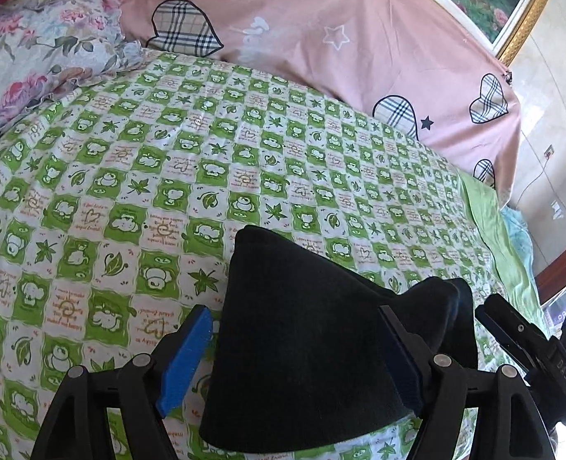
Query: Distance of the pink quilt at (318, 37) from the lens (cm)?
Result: 41.1 centimeters or so.
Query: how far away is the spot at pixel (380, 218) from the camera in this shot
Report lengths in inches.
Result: 15.7 inches from the camera.
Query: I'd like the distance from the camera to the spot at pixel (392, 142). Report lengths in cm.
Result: About 54.2 centimeters.
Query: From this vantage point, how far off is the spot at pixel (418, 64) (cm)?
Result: I'd estimate 46.9 centimeters.
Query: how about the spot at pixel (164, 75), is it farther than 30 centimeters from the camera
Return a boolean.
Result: true
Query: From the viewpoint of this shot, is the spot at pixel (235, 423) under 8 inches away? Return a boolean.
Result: true
